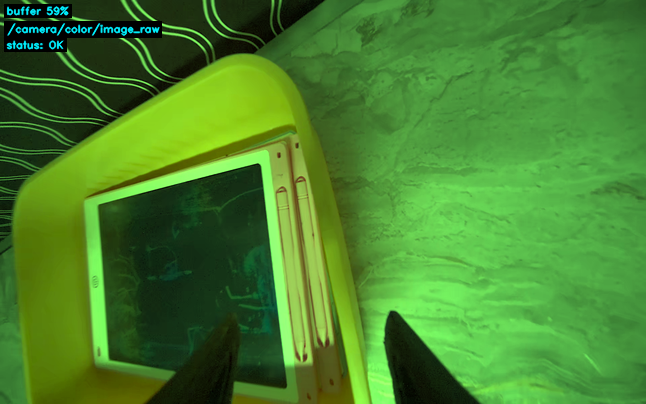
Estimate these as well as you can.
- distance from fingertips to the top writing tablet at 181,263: 17 centimetres
